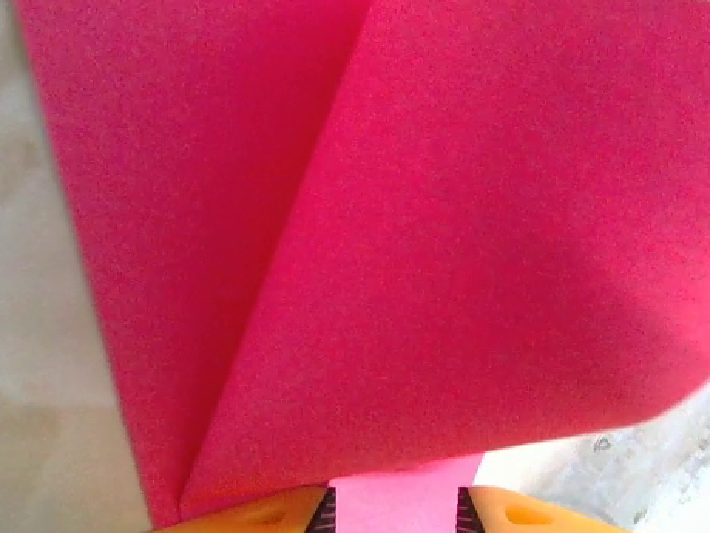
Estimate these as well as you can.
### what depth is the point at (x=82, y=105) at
0.052 meters

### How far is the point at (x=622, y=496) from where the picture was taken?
0.194 meters

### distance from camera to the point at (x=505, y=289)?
0.083 meters

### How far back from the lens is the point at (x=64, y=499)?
0.065 meters

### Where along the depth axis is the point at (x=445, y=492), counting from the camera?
0.111 meters

